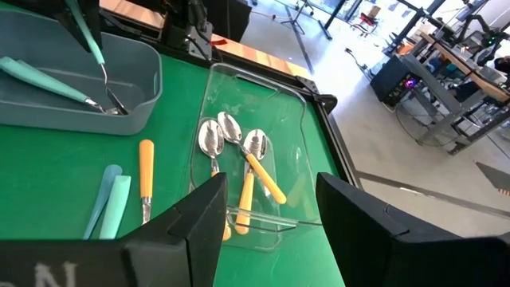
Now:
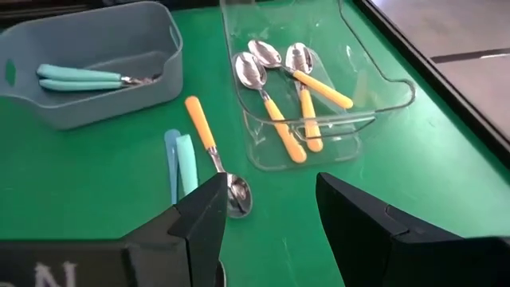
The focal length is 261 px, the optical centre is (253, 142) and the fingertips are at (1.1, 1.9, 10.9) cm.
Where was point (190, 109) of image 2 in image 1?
[141, 152]
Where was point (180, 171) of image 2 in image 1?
[105, 210]
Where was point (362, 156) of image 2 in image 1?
[278, 251]
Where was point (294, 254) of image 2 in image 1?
out of view
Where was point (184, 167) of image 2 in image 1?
[111, 207]
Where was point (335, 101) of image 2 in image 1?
[272, 193]
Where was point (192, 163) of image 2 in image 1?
[121, 206]
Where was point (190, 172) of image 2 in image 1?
[114, 215]
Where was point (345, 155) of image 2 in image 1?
[264, 246]
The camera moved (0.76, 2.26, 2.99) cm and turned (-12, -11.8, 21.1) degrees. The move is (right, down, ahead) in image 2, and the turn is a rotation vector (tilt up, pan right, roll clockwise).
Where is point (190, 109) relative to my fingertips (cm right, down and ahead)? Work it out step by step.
Match in image 1: (141, 152)
Lens distortion: small
Corrected for the turn = (141, 152) rotated by (12, 11.8, -21.1) degrees = (200, 127)
Shift in y = 127 - 109 = 18 px
Pixels from centre = 127 - 142 = -15 px
Depth = (focal length * move down - pixels from centre * move ahead) / shift = (261 * 2.26 - (-15) * 2.99) / 18 = (589.86 - (-44.85)) / 18 = 634.71 / 18 = 35.3 cm
Right of the camera = (x - centre x) * depth / focal length = (190 - 253) * 35.3 / 261 = -8.5 cm
Down from the camera = (y - centre y) * depth / focal length = (109 - 142) * 35.3 / 261 = -4.5 cm
From the fingertips = (right, down, depth) - fingertips = (-8.5, -4.5, 35.3) - (1.1, 1.9, 10.9) = (-9.6, -6.4, 24.4) cm
Between the fingers? no
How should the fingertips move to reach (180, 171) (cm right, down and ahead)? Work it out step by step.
Match in image 1: (105, 210)
Lens distortion: small, but the shift is too small to rely on once the turn is undone
Depth: about 29.6 cm
Right of the camera = (x - centre x) * depth / focal length = (180 - 253) * 29.6 / 261 = -8.3 cm
Down from the camera = (y - centre y) * depth / focal length = (171 - 142) * 29.6 / 261 = 3.3 cm
From the fingertips = (right, down, depth) - fingertips = (-8.3, 3.3, 29.6) - (1.1, 1.9, 10.9) = (-9.4, 1.4, 18.7) cm
Between the fingers? no
